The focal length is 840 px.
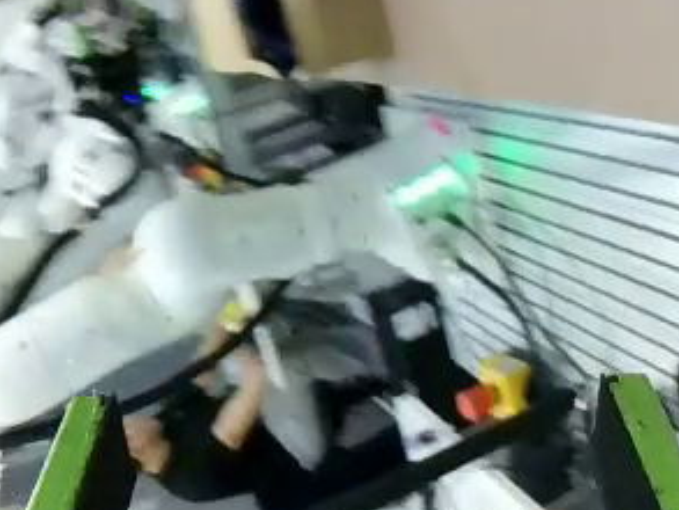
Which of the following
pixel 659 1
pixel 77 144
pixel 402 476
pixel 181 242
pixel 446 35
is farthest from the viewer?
pixel 77 144

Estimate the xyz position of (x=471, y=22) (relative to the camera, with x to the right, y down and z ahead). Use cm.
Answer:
(9.2, -15.9, 56.1)

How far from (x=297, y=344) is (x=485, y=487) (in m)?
2.081

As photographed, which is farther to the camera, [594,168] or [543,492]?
[543,492]

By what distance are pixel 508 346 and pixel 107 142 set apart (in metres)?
0.619

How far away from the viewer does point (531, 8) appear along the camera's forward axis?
0.488 m

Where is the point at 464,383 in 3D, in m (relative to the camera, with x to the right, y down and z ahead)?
(0.387, 0.400, 2.580)

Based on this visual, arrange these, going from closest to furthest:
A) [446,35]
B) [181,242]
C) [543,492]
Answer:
[446,35] < [181,242] < [543,492]

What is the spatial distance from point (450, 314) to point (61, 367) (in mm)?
572

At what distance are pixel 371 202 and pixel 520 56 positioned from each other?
476 millimetres

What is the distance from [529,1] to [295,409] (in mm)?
2671

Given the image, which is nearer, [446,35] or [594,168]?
[446,35]

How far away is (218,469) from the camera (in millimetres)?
3117

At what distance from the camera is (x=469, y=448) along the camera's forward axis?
686 mm

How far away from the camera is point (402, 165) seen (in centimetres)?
100.8

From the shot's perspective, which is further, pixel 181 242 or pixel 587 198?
pixel 181 242

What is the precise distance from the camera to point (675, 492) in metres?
0.105

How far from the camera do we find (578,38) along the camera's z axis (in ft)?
1.495

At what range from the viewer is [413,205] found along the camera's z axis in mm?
987

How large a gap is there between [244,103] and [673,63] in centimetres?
243.3

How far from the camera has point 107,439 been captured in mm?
133

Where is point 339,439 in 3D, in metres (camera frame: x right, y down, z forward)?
(0.002, 0.738, 3.326)

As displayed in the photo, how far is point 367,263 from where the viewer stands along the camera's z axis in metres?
2.739
